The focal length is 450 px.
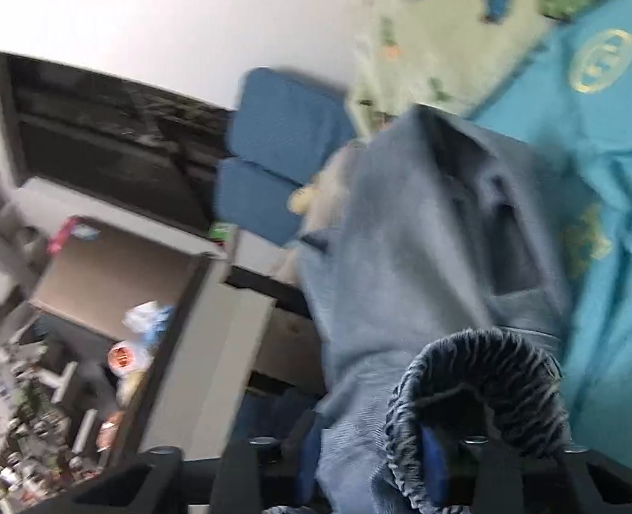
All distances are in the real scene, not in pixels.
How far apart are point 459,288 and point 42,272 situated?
101.40 inches

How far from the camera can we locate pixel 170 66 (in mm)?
1341

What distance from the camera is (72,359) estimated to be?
207.8cm

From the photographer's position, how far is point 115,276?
1977 millimetres

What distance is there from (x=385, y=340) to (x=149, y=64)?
56.63 inches

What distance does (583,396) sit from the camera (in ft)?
0.612

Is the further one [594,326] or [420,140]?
[420,140]

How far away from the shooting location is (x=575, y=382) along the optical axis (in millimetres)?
193

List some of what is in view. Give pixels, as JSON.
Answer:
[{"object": "waistband", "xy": [488, 378]}]

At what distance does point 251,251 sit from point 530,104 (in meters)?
1.659

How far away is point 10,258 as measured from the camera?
218.6 cm

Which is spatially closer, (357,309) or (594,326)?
(594,326)

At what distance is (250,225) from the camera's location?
5.399ft

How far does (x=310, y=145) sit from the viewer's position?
1.336 meters

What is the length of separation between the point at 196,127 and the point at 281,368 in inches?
37.63

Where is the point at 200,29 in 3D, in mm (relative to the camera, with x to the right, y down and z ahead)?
(-364, -697, 1215)

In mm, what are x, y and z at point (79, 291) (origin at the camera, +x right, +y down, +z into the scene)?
(-1109, 126, 1894)
